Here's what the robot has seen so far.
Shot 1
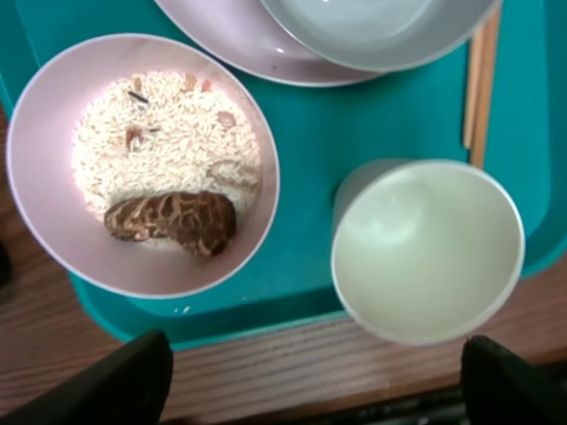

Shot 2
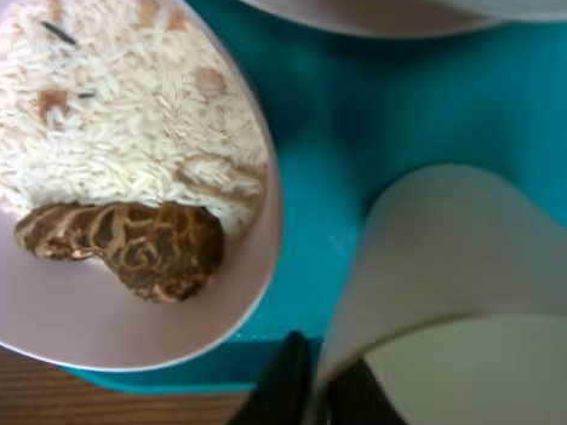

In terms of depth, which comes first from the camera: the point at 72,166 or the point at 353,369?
The point at 353,369.
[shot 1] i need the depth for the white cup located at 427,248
Approx. 19.5 cm.
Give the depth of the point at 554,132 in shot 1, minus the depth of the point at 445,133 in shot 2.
9.1 cm.
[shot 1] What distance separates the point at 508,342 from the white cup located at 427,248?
Approx. 12.4 cm.
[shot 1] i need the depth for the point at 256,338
Approx. 25.8 cm.
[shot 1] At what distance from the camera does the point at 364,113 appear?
Approx. 21.8 cm.
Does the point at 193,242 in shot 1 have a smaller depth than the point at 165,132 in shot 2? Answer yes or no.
No.
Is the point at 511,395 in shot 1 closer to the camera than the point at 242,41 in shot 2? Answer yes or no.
Yes.
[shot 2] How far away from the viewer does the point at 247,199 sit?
Approx. 13.2 cm.
